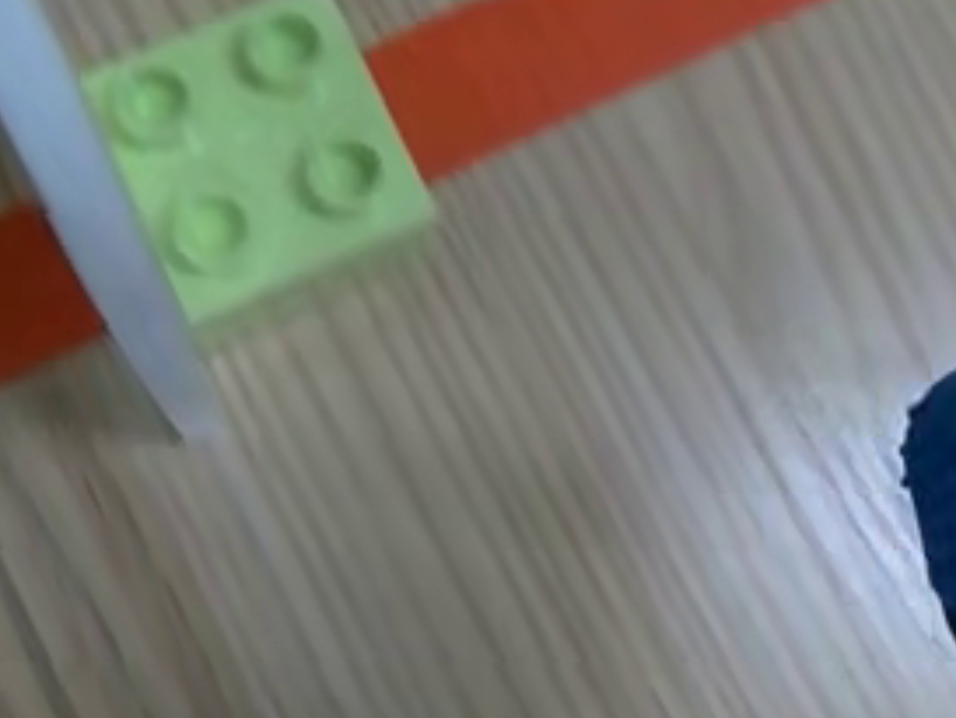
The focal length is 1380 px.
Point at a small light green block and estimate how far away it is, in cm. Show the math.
Pixel: (253, 145)
Edges: (199, 28), (318, 278)
Span in pixels = sqrt((318 - 199)^2 + (278 - 28)^2) = 277 px
Actual span ≈ 3.2 cm
Distance = focal length * actual span / span in pixels = 1380 * 3.2 / 277 = 15.9 cm
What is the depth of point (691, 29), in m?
0.18
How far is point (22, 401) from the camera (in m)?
0.17
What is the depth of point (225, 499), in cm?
17.2
